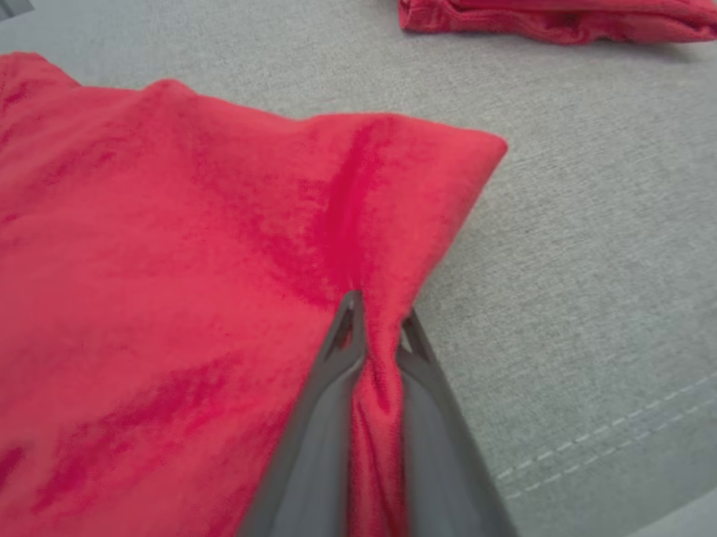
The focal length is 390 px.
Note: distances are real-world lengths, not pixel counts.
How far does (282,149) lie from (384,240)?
43mm

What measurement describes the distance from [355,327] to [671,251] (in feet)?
0.37

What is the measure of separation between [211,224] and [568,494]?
0.404 ft

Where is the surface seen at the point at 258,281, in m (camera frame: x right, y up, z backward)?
(-0.028, -0.004, -0.110)

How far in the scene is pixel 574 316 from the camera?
11.7 cm

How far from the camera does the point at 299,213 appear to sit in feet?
0.36

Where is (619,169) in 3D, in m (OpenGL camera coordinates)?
(0.099, 0.038, -0.144)

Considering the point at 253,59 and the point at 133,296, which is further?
the point at 253,59

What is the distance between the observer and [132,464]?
0.09 meters

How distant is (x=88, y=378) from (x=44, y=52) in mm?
245

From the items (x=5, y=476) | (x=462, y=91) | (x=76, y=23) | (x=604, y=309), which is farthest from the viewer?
(x=76, y=23)

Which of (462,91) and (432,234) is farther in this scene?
(462,91)

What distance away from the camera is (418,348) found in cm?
8.2

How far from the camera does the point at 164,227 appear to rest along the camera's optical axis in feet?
0.38

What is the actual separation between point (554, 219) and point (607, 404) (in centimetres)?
6.2

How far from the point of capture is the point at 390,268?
0.308ft

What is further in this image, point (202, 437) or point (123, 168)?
point (123, 168)

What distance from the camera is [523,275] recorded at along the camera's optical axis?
12.4 cm

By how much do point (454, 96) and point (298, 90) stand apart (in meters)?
0.07

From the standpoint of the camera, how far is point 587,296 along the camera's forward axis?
0.12 meters

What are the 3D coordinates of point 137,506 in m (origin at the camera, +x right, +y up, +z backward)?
(-0.047, -0.051, -0.081)

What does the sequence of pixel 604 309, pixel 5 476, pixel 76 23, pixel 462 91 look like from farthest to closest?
pixel 76 23 → pixel 462 91 → pixel 604 309 → pixel 5 476

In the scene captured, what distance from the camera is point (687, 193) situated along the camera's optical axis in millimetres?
137
